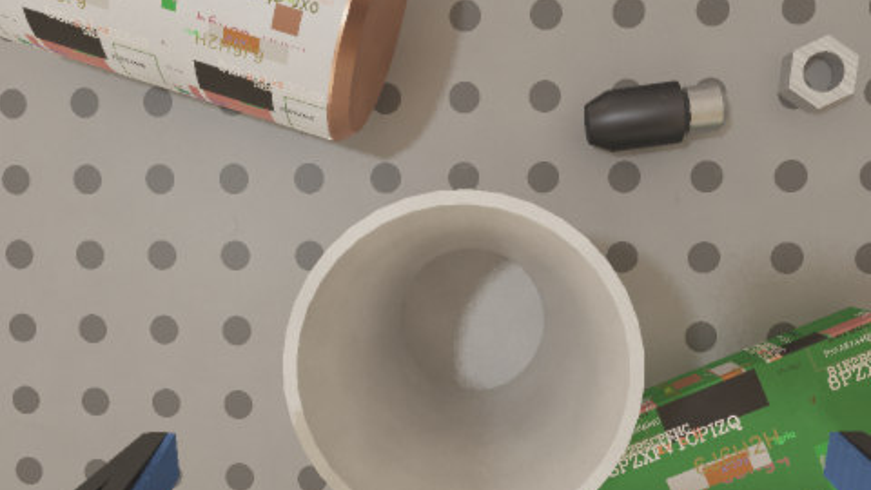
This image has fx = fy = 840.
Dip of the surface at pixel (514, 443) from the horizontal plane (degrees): 84
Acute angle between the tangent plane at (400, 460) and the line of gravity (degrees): 7
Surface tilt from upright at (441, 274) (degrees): 90
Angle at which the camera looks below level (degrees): 86
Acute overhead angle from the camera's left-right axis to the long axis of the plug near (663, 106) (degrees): 7
